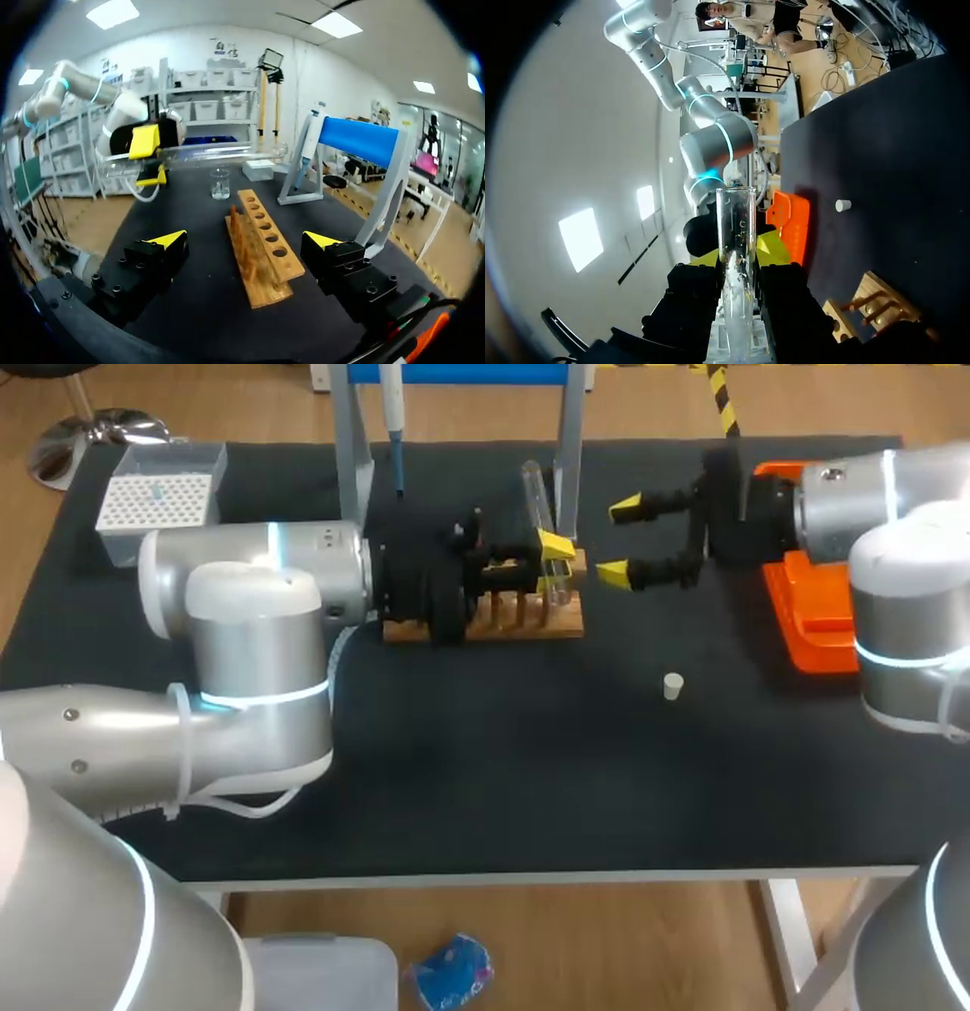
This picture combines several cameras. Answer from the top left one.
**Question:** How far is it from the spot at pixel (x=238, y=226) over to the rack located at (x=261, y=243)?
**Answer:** About 0.07 m apart.

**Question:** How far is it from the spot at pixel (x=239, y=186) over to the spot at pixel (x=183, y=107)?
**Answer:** About 1.52 m apart.

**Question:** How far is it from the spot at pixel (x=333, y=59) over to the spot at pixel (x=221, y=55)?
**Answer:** About 2.27 m apart.

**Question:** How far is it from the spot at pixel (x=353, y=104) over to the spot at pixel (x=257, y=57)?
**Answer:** About 2.34 m apart.

